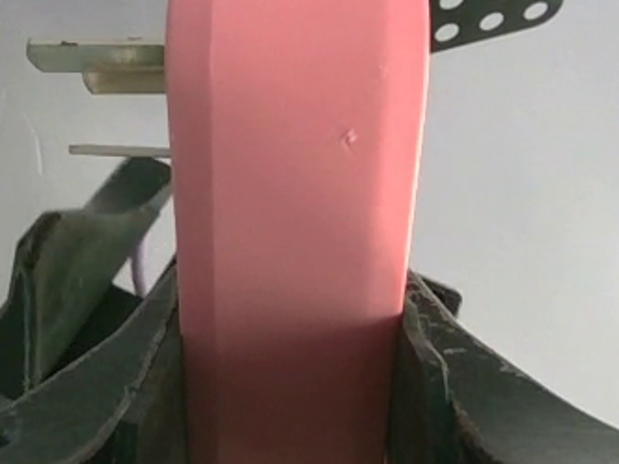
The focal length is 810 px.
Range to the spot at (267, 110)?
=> 0.094 meters
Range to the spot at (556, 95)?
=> 0.821 meters
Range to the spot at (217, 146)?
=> 0.095 meters
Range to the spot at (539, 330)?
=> 0.804 meters
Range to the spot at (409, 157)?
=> 0.099 meters
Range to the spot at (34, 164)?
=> 0.859 meters
